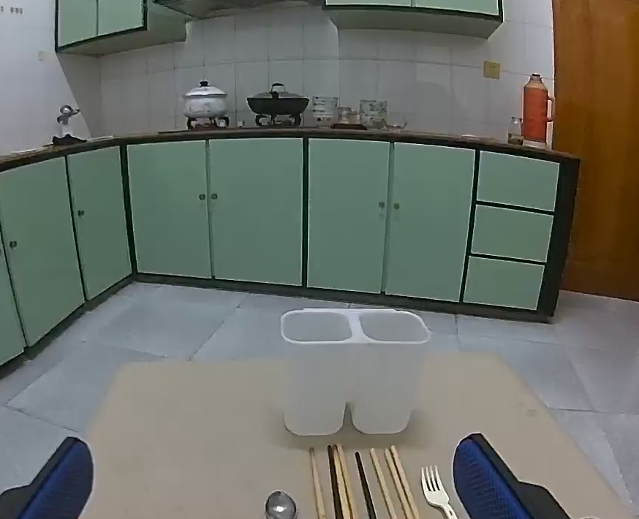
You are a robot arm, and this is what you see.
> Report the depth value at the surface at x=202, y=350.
160.4 cm
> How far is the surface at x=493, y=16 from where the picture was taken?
164.0 cm
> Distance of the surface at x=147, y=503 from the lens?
34.7 cm
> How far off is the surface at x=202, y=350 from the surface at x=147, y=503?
129.2 cm
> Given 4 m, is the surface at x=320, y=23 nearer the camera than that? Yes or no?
yes
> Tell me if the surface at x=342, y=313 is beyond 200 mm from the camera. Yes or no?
yes
